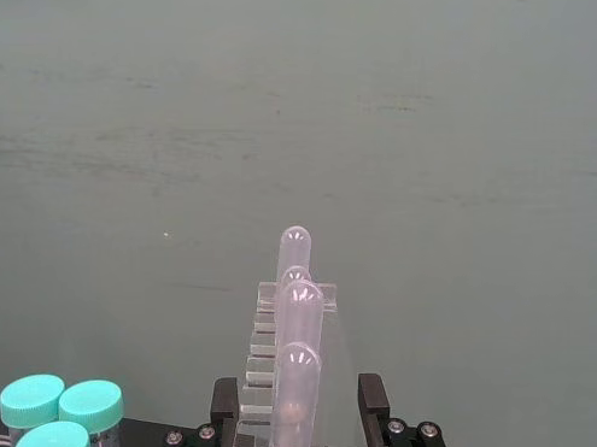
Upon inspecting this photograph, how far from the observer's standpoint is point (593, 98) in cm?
63.4

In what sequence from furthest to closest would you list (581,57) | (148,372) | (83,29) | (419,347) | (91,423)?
1. (148,372)
2. (419,347)
3. (83,29)
4. (581,57)
5. (91,423)

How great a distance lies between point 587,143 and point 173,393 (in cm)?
77.1

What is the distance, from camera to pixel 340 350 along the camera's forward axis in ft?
2.595

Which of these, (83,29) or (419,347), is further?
(419,347)

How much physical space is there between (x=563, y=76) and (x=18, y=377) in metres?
1.037

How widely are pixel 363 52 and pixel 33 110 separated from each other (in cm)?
51.7

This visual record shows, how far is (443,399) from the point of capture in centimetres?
79.8

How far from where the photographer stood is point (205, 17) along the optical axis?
26.15 inches

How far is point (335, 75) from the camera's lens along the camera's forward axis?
2.181 feet

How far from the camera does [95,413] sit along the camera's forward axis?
0.817 ft

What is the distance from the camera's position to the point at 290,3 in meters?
0.647

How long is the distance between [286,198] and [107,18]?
370 mm

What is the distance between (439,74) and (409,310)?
35.5 cm

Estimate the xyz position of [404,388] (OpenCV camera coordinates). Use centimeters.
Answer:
(17.8, 27.9, 80.1)

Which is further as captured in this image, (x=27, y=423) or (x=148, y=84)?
(x=148, y=84)

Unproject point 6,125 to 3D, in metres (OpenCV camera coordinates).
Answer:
(-0.472, -0.158, 0.745)

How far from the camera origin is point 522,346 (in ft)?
2.451

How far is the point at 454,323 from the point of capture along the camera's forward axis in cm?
75.2

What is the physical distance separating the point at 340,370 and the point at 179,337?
0.284 meters

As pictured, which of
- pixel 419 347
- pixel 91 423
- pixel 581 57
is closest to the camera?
pixel 91 423

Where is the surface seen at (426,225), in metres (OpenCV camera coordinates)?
(0.188, 0.004, 0.709)

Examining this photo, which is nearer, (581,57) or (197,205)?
(581,57)
